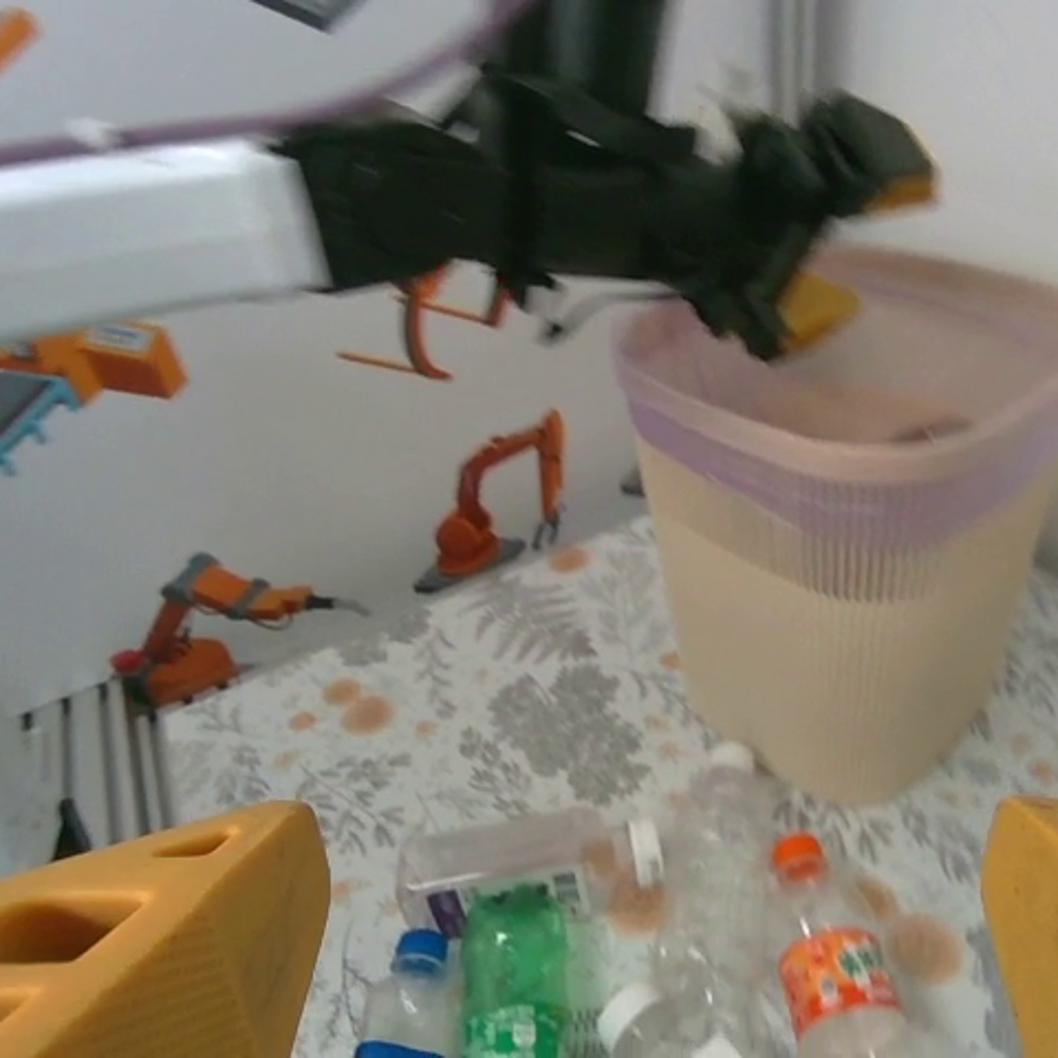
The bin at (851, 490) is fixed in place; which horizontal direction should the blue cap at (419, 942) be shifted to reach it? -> right
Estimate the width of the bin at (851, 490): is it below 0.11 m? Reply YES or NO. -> NO
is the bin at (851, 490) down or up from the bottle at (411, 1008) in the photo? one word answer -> up
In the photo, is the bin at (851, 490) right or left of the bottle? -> right
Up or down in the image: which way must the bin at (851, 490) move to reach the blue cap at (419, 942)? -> down
